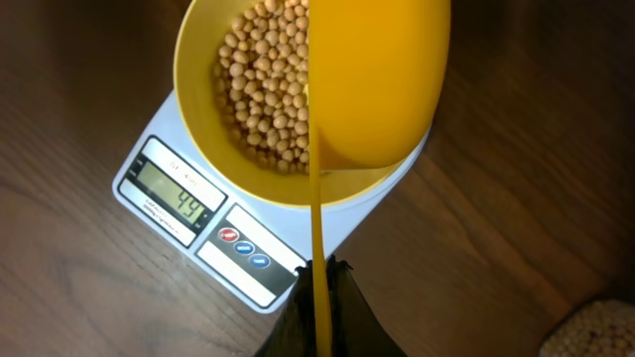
From the current fingertip position, the spoon at pixel column 377, row 79 is reached by moving 1.8 cm right, 5.8 cm up and 2.6 cm forward.
